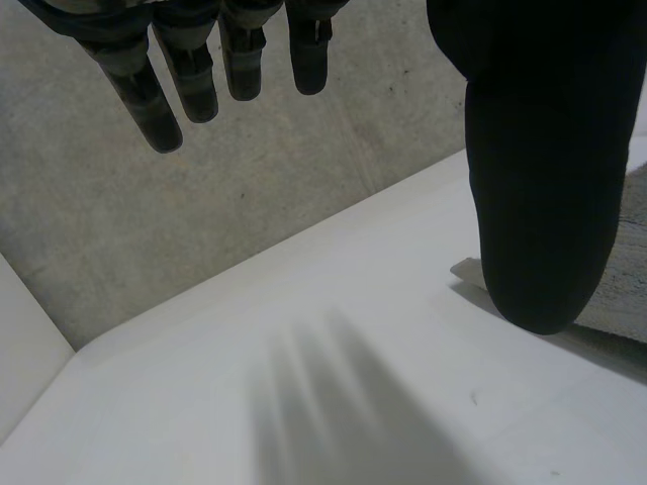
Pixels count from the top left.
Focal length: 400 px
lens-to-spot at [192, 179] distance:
639 mm
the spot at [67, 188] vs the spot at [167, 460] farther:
the spot at [67, 188]
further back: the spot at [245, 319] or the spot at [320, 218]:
the spot at [320, 218]
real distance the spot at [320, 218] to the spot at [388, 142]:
180 mm
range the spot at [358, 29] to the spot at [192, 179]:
366 mm
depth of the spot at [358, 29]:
649 mm
